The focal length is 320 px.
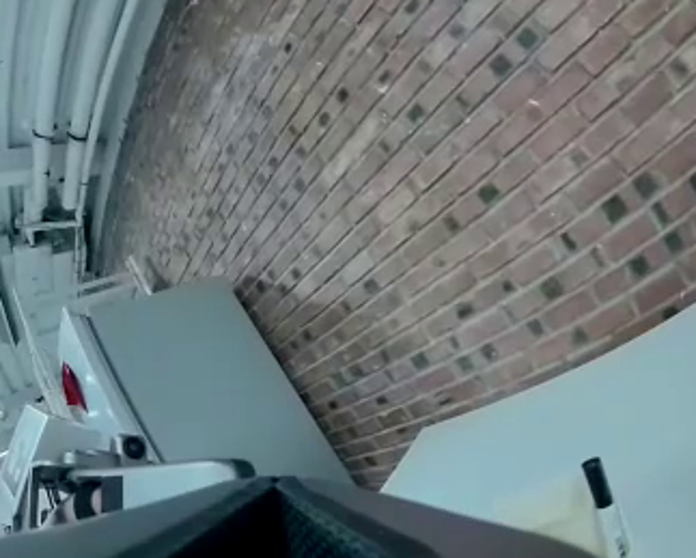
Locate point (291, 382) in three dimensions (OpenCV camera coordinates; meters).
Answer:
(-0.192, 0.369, 1.112)

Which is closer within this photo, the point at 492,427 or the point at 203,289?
the point at 492,427

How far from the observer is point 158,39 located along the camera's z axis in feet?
3.592

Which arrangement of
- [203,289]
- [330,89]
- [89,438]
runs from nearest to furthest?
[89,438]
[330,89]
[203,289]

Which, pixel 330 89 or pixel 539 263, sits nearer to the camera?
pixel 539 263

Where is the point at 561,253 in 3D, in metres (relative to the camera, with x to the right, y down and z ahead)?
(0.430, -0.058, 0.631)

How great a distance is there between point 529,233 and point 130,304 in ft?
3.241

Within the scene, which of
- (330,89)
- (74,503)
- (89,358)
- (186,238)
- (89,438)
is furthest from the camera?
(186,238)

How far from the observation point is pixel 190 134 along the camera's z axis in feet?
3.620

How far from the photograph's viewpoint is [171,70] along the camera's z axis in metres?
1.088

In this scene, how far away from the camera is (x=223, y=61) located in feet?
3.114

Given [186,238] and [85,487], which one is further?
[186,238]

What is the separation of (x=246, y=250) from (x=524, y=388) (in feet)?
2.997

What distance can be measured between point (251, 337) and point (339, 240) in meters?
0.430

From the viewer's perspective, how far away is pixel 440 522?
0.237ft

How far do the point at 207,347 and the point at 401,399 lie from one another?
0.580 m

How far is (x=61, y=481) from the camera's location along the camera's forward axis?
0.399 ft

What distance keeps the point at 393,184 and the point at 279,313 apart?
22.05 inches

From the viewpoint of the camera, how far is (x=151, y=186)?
1.318m

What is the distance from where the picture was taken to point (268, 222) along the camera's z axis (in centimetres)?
100.9

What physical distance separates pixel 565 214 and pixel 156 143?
4.847 ft

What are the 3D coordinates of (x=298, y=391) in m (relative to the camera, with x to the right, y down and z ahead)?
(-0.168, 0.399, 1.107)

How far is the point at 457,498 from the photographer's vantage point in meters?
0.482
